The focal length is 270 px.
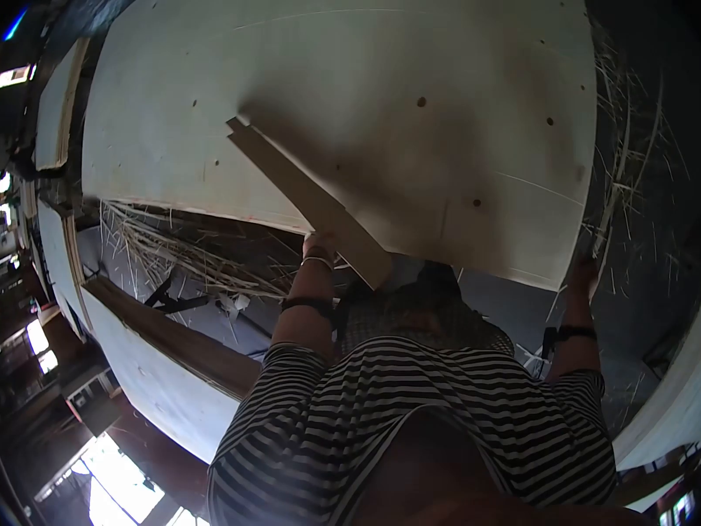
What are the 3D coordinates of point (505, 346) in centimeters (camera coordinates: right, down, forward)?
(41.8, 22.2, 61.8)

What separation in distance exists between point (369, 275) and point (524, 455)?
19.49 inches

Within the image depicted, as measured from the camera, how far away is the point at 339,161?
0.60m

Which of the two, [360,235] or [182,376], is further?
[182,376]

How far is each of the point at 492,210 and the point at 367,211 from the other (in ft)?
0.96

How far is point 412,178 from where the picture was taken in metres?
0.58

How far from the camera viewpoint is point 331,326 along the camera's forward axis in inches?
18.45

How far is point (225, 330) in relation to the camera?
173.8 cm

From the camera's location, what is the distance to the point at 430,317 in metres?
0.61

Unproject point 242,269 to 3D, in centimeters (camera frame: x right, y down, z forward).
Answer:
(-62.7, 3.7, 148.5)

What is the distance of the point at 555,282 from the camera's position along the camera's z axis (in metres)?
0.55

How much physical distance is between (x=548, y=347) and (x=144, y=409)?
7.963 feet

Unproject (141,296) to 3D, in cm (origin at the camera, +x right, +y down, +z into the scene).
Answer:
(-199.1, 30.1, 199.4)

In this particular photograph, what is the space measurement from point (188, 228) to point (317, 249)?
1355mm

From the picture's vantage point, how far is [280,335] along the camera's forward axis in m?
0.41

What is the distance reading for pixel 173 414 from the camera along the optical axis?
1.13 metres

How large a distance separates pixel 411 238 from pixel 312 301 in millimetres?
278

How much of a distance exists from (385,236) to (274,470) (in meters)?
0.53

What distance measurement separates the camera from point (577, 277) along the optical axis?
42.9cm
